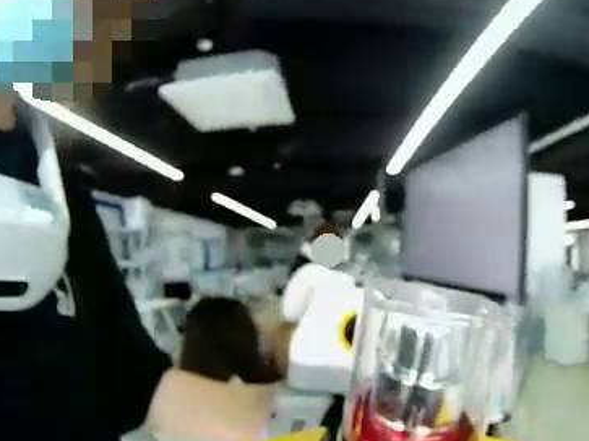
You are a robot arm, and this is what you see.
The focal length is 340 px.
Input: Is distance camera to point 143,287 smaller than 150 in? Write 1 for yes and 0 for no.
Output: 0
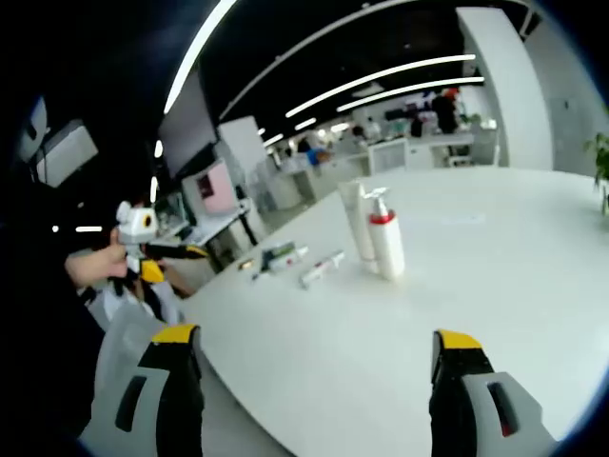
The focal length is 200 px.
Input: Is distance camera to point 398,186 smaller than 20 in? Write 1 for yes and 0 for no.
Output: 0
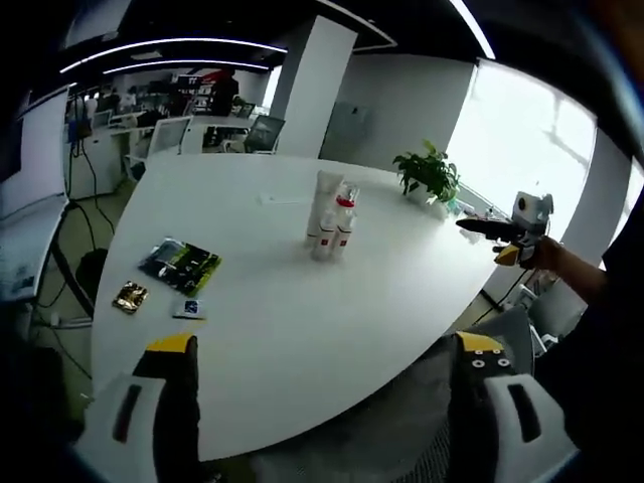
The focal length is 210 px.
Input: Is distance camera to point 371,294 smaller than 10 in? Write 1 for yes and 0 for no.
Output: 0
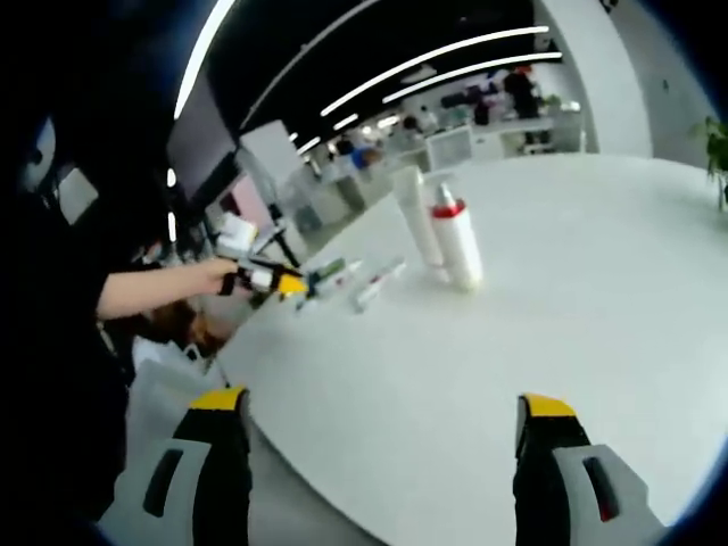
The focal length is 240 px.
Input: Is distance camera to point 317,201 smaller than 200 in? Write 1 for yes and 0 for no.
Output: 1
